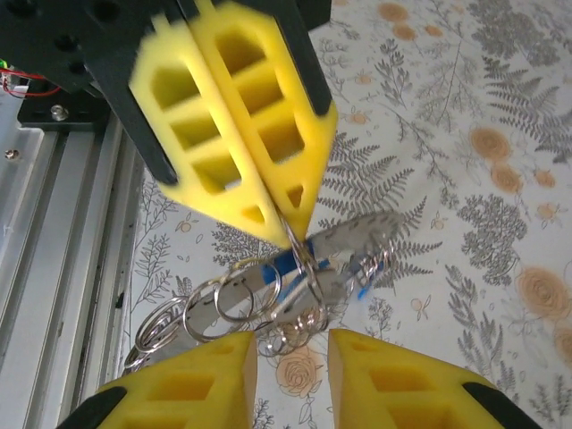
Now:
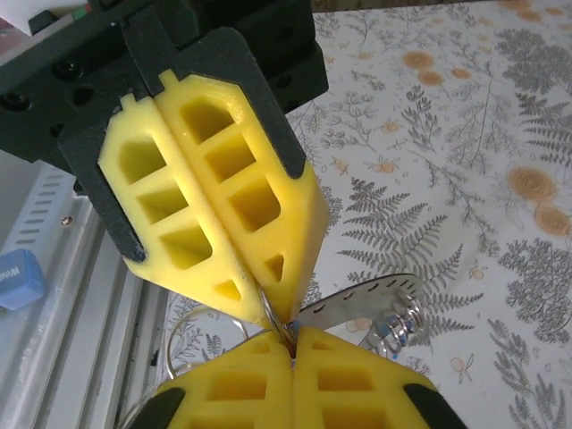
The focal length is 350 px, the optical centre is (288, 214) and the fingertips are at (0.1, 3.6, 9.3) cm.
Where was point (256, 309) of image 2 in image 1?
[277, 231]
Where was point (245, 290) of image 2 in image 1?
[269, 215]
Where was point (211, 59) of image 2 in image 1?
out of view
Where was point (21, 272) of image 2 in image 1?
out of view
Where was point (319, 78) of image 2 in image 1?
[324, 7]
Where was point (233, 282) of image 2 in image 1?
[259, 208]
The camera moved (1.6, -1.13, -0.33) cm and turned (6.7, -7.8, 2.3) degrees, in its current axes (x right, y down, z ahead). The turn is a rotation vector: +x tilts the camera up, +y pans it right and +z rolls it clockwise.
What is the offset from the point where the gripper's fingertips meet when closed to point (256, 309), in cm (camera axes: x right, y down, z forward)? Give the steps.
Match in image 1: (277, 231)
Lens distortion: small
With the camera's turn undone = (277, 231) rotated by (-6.7, 7.8, -2.3) degrees = (327, 272)
Parallax in x = 327 − 256 = 71 px
Pixels from centre = 327 − 288 = 39 px
Depth = (focal length × move right − pixels from centre × move ahead) / parallax = (350 × 1.6 − 39 × (-0.33)) / 71 = (560 − (-12.87)) / 71 = 572.87 / 71 = 8.1 cm
Right of the camera = (x − centre x) × depth / focal length = (256 − 288) × 8.1 / 350 = -0.7 cm
Down from the camera = (y − centre y) × depth / focal length = (309 − 214) × 8.1 / 350 = 2.2 cm
From the fingertips = (right, down, depth) − fingertips = (-0.7, 2.2, 8.1) − (0.1, 3.6, 9.3) = (-0.8, -1.4, -1.2) cm
Is that point where the fingertips would close? maybe
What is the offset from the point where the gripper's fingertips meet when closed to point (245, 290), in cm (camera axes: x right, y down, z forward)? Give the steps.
Match in image 1: (269, 215)
Lens distortion: small
With the camera's turn undone = (269, 215) rotated by (-6.7, 7.8, -2.3) degrees = (318, 256)
Parallax in x = 318 − 245 = 73 px
Pixels from centre = 318 − 288 = 30 px
Depth = (focal length × move right − pixels from centre × move ahead) / parallax = (350 × 1.6 − 30 × (-0.33)) / 73 = (560 − (-9.9)) / 73 = 569.9 / 73 = 7.8 cm
Right of the camera = (x − centre x) × depth / focal length = (245 − 288) × 7.8 / 350 = -1.0 cm
Down from the camera = (y − centre y) × depth / focal length = (290 − 214) × 7.8 / 350 = 1.7 cm
From the fingertips = (right, down, depth) − fingertips = (-1.0, 1.7, 7.8) − (0.1, 3.6, 9.3) = (-1.1, -1.9, -1.5) cm
Is that point where the fingertips would close? no
